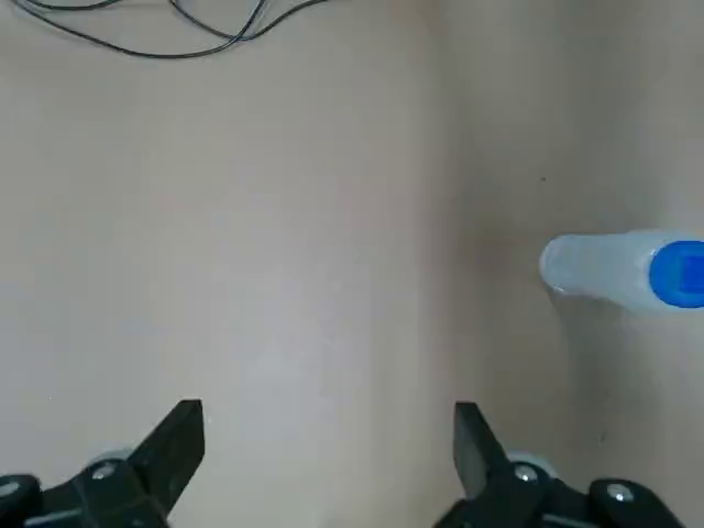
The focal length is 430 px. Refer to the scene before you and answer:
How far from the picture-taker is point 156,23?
0.633m

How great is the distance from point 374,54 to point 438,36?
0.096 meters

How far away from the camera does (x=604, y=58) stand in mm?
611

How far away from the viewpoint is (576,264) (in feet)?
1.745

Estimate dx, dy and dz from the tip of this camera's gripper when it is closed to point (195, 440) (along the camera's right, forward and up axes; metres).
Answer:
(-0.042, -0.021, -0.004)

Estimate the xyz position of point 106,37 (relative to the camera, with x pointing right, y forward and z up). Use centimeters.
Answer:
(-37.3, 63.7, 35.0)

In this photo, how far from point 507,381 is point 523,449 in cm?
10.7

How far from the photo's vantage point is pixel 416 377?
64.1cm

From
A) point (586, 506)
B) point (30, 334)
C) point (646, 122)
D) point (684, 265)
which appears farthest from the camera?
point (30, 334)

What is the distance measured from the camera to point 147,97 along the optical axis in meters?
0.639

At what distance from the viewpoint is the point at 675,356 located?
2.056ft

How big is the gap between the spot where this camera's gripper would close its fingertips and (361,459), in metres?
0.548

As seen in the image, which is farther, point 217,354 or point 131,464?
point 217,354

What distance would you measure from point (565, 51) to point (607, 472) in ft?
2.058

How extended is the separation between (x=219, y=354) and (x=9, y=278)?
0.349 metres

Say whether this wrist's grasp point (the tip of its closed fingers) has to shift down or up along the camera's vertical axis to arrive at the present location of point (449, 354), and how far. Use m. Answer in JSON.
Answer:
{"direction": "down", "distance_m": 0.076}

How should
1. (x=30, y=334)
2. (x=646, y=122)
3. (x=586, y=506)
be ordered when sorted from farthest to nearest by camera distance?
(x=30, y=334) → (x=646, y=122) → (x=586, y=506)

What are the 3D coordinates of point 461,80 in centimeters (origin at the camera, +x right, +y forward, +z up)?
(15.7, 62.1, 27.7)

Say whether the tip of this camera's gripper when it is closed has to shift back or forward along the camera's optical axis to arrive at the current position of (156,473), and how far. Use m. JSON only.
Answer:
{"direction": "back", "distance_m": 0.047}

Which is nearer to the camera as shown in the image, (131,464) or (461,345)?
(131,464)

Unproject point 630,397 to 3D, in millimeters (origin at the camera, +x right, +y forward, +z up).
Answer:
(413, 631, -191)

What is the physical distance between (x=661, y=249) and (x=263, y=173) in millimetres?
503

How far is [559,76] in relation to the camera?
2.017 ft

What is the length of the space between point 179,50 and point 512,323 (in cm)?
64.3

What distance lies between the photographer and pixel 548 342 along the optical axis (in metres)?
0.632

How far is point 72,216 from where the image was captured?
0.649 meters
